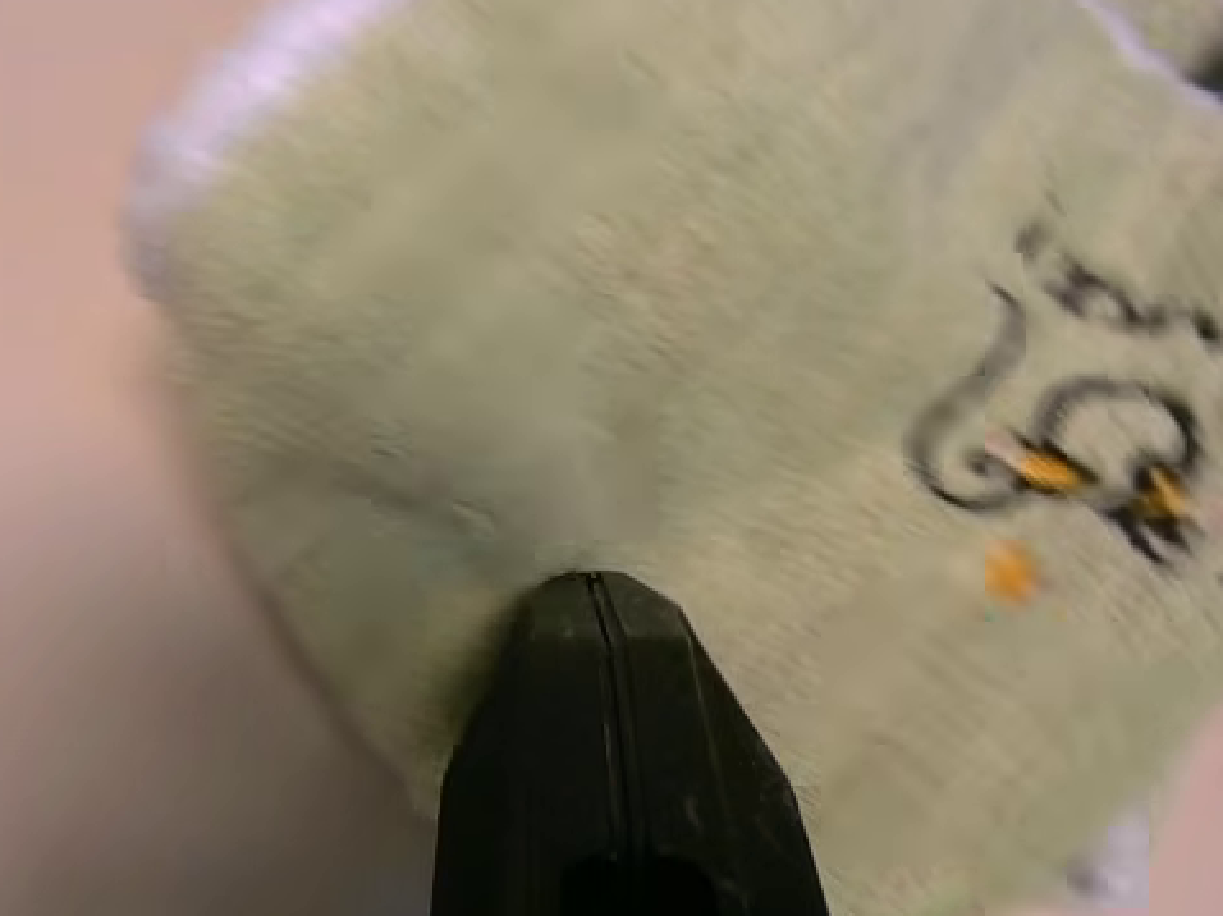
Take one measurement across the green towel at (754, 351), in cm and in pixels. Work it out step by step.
Actual span ≈ 13.4 cm
Opposite edges: (403, 0), (1168, 765)
Span in the image = √((1168 - 403)² + (765 - 0)²) = 1082 px
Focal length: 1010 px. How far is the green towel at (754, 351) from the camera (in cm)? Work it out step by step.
Depth = focal length · actual span / span in the image = 1010 · 13.4 / 1082 = 12.5 cm
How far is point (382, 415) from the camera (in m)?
0.11
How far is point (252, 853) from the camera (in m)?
0.12
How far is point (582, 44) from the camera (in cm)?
11.7
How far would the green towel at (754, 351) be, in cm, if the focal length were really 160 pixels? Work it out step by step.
Depth = focal length · actual span / span in the image = 160 · 13.4 / 1082 = 2.0 cm
